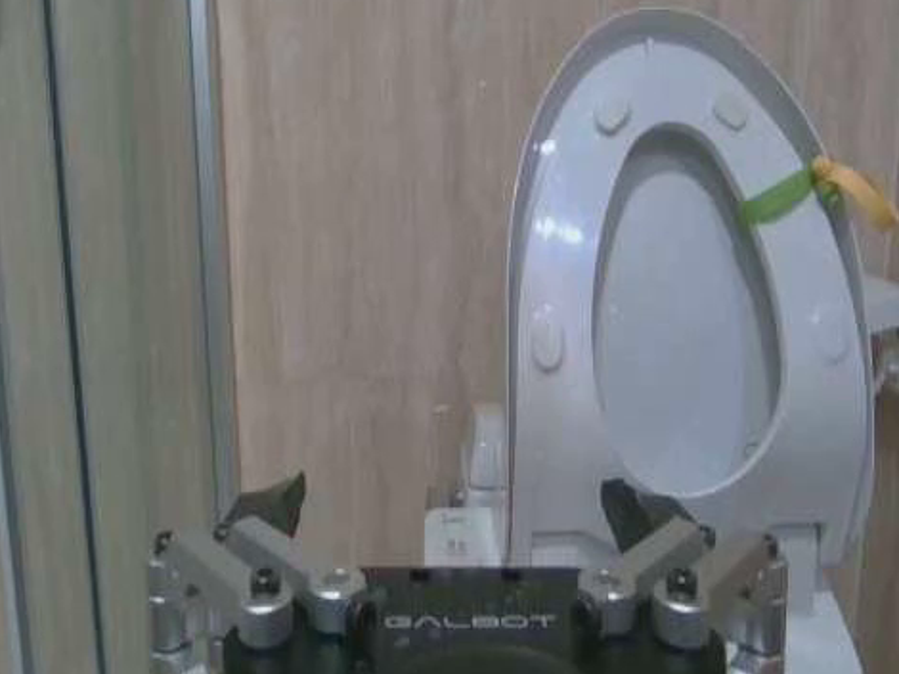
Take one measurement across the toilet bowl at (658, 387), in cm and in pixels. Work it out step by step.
Actual size ≈ 37.9 cm
Edge pixels: (507, 398), (869, 372)
Apparent size = √((869 - 507)² + (398 - 372)²) = 363 px
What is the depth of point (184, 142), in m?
0.93
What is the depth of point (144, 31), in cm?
79.7
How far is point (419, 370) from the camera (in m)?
1.03
